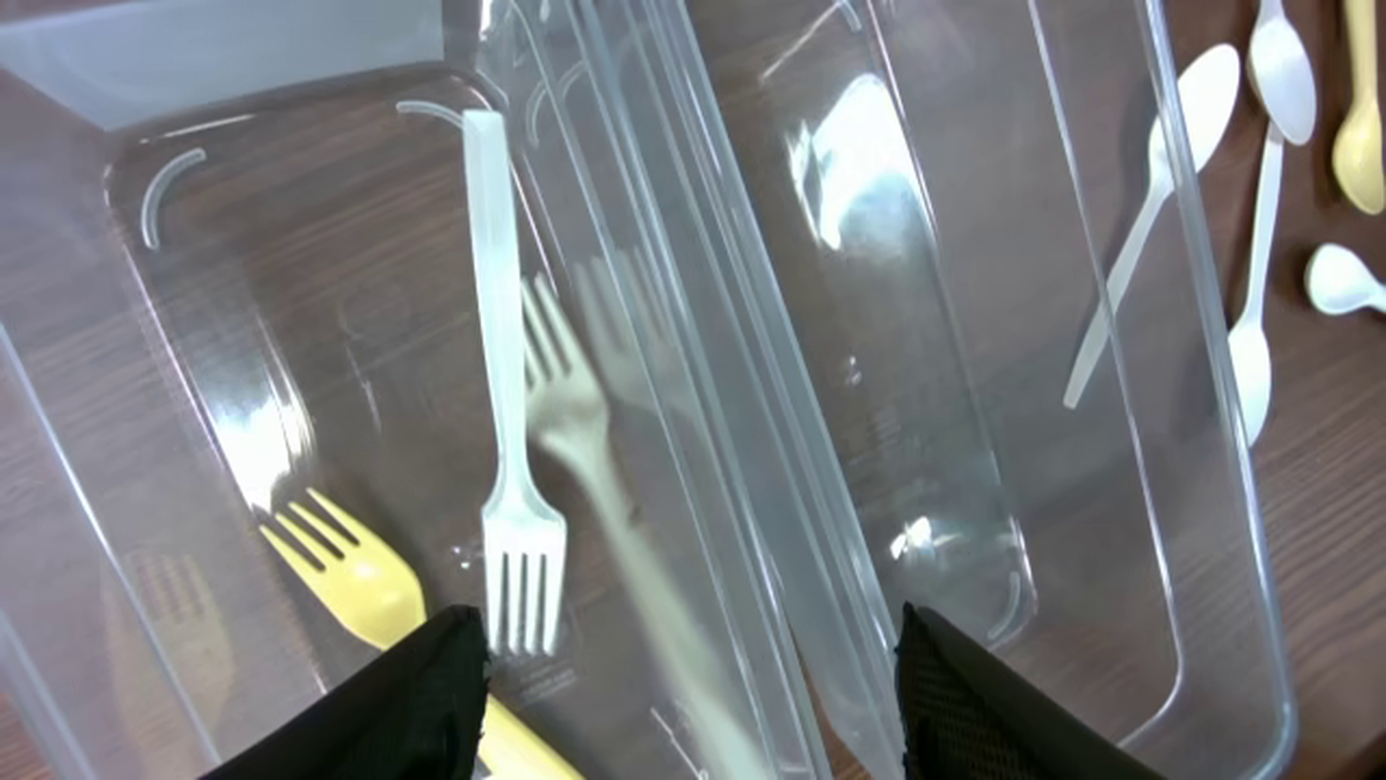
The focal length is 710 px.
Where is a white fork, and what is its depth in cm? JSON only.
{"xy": [522, 523], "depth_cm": 23.7}
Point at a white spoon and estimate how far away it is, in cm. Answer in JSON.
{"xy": [1345, 289], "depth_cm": 34.8}
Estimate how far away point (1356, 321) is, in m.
0.363
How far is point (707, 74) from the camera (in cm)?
24.2
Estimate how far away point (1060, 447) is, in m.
0.309
